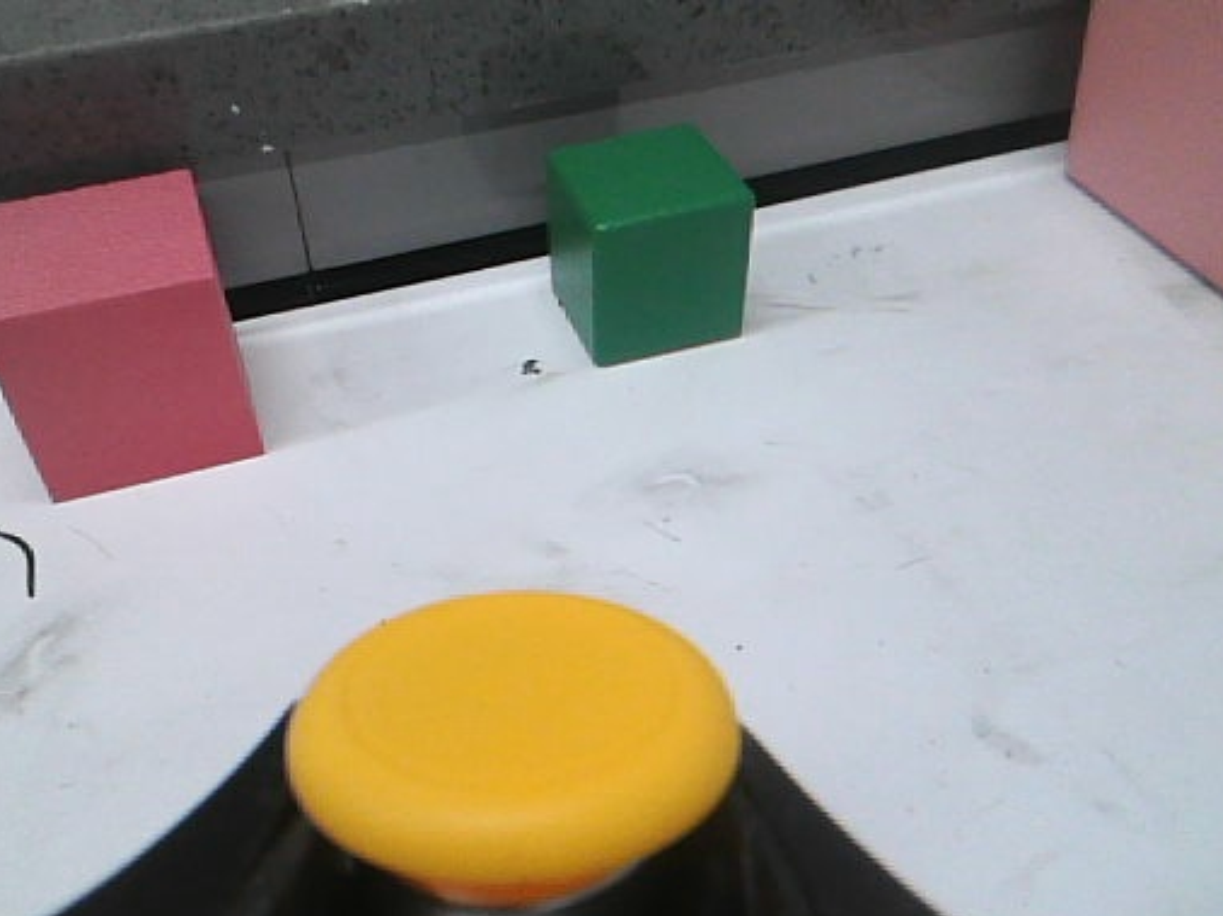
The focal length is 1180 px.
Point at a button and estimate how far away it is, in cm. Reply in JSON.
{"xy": [503, 748], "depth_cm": 9.5}
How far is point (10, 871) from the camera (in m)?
0.248
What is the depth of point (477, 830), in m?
0.088
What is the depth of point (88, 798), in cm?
26.0
